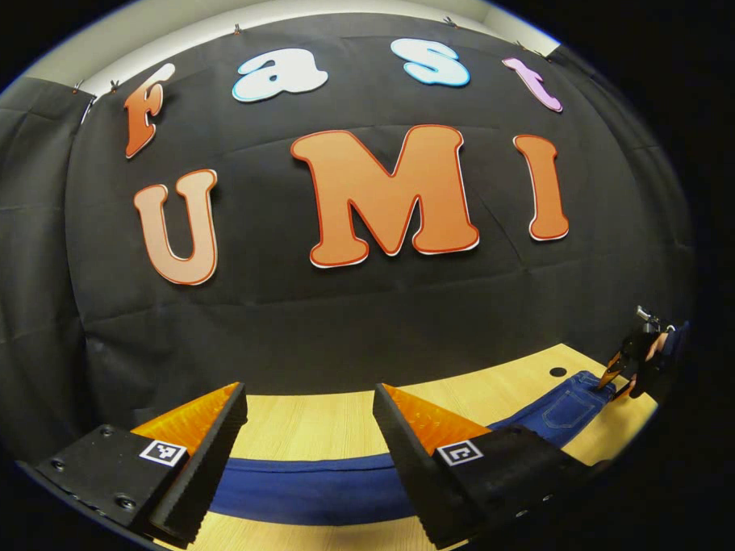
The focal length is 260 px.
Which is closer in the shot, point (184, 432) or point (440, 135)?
point (184, 432)

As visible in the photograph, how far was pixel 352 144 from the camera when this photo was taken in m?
0.489

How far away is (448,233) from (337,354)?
0.416m

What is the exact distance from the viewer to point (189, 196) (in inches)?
18.79

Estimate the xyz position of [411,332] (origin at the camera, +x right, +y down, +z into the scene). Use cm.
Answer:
(11.1, 15.6, 61.3)

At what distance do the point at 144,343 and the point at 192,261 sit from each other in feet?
1.155

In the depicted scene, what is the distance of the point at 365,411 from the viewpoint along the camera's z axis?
0.561m

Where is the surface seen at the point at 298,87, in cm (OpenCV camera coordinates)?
(-13.1, -52.5, 45.5)

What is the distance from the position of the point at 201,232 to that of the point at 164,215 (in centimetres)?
13.0

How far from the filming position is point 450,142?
497 mm

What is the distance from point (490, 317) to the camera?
62.6 cm

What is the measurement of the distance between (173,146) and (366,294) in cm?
65.6

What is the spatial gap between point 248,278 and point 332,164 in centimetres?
34.5

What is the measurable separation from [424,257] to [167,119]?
79.9cm

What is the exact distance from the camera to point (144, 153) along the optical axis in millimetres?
431

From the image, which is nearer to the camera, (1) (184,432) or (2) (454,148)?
(1) (184,432)

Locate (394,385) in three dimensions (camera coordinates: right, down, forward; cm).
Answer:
(9.0, 34.3, 66.2)

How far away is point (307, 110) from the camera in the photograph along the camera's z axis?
472 mm

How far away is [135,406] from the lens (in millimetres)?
498

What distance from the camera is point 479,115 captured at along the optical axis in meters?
0.485

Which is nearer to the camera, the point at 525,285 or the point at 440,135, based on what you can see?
the point at 440,135
